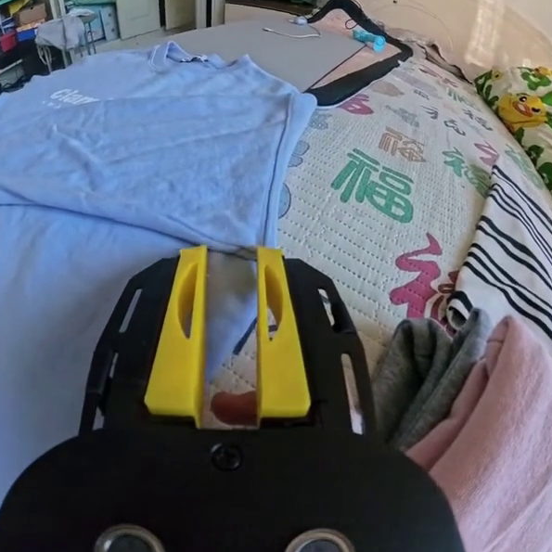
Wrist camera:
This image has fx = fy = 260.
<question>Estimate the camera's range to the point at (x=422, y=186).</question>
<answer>Approx. 30.8 centimeters</answer>
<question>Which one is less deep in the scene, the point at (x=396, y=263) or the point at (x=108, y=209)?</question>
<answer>The point at (x=108, y=209)</answer>
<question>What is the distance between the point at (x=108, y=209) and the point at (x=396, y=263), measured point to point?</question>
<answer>Approx. 25.8 centimeters</answer>
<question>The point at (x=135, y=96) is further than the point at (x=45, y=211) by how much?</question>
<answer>Approx. 10.9 centimeters</answer>
